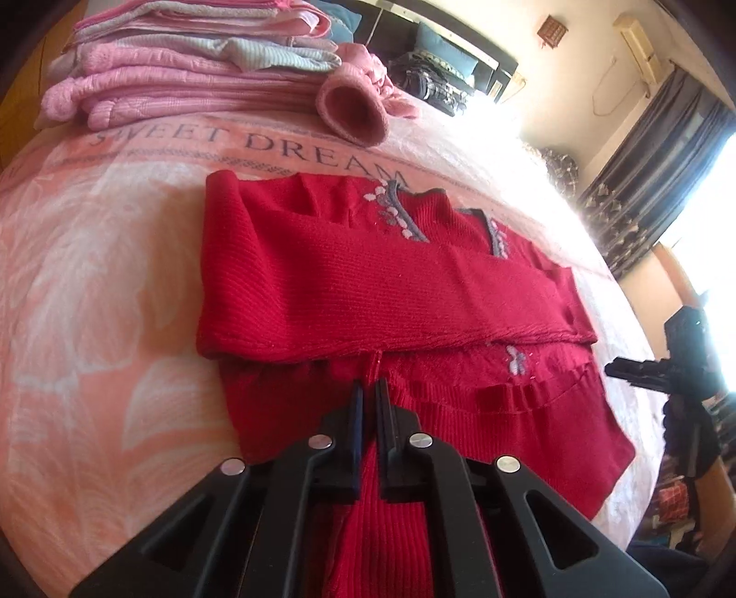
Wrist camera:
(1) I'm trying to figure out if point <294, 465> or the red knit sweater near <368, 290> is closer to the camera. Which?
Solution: point <294, 465>
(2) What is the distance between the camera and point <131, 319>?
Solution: 11.5 cm
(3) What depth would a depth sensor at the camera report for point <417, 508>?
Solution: 11.9 cm
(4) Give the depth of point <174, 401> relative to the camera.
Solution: 10.7 cm
